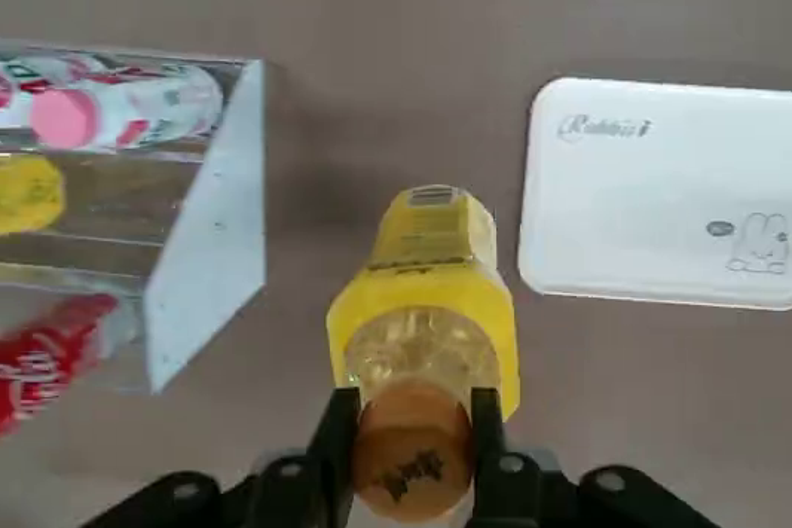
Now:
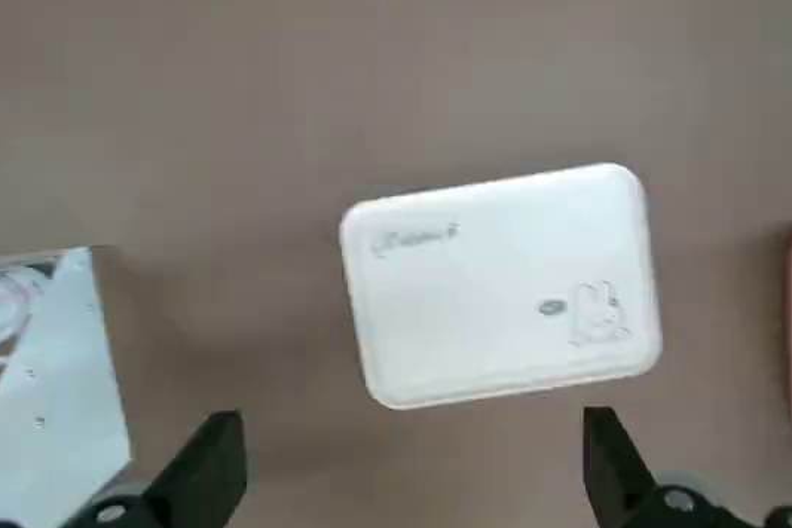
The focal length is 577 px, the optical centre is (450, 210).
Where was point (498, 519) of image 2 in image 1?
[603, 413]
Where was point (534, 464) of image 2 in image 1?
[652, 372]
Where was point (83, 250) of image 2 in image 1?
[259, 63]
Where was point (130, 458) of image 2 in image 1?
[262, 283]
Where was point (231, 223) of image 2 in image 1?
[417, 68]
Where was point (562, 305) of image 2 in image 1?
[730, 229]
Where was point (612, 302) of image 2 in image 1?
[780, 236]
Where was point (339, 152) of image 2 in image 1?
[552, 17]
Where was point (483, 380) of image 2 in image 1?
[630, 283]
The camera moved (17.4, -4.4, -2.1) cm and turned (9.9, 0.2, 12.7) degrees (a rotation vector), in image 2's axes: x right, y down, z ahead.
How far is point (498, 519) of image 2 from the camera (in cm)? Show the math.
Same point in image 1: (603, 413)
Lens distortion: small
Corrected for the turn = (603, 413) rotated by (-9.9, -0.2, -12.7) degrees = (668, 489)
Disparity in x = 668 - 498 = 170 px
Pixels from centre = 668 - 450 = 218 px
Depth = (focal length * move right - pixels from centre * move ahead) / disparity = (577 * 17.4 - 218 * (-2.1)) / 170 = (10039.8 - (-457.8)) / 170 = 10497.6 / 170 = 61.8 cm
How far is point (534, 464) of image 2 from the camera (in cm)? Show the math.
Same point in image 1: (652, 372)
Lens distortion: small
Corrected for the turn = (652, 372) rotated by (-9.9, -0.2, -12.7) degrees = (706, 432)
Disparity in x = 706 - 534 = 172 px
Pixels from centre = 706 - 450 = 256 px
Depth = (focal length * move right - pixels from centre * move ahead) / disparity = (577 * 17.4 - 256 * (-2.1)) / 172 = (10039.8 - (-537.6)) / 172 = 10577.4 / 172 = 61.5 cm
